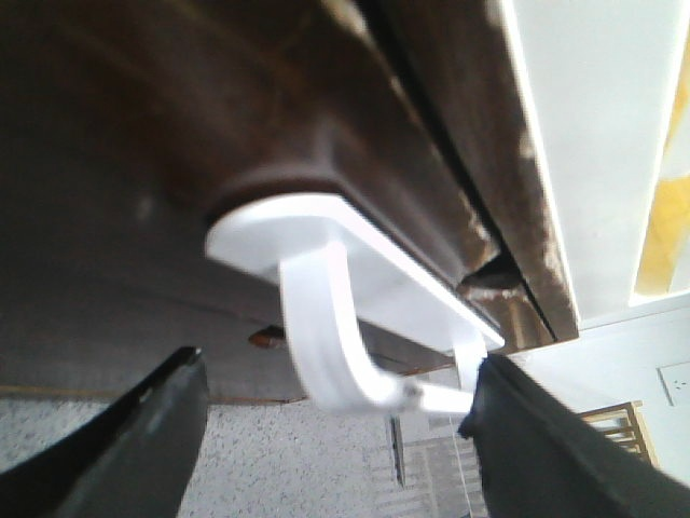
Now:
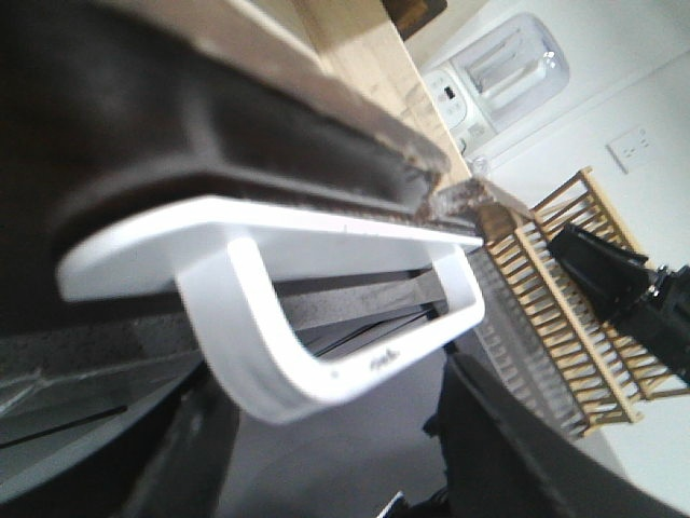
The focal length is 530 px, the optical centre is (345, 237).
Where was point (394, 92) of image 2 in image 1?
hidden
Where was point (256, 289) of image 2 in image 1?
moved
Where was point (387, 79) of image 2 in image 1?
hidden
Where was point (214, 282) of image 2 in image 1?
moved
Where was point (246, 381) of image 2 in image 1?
moved
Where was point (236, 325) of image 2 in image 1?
moved
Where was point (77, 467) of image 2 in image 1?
on the gripper
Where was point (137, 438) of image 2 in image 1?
on the gripper
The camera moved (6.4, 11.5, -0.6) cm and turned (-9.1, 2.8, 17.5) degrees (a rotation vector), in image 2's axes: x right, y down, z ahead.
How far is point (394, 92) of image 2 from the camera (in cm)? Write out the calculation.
Match in image 1: hidden, so can't triangulate
Estimated depth ≈ 34.3 cm
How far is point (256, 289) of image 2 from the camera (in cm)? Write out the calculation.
Match in image 1: it moved, so can't triangulate
Estimated depth ≈ 9.1 cm
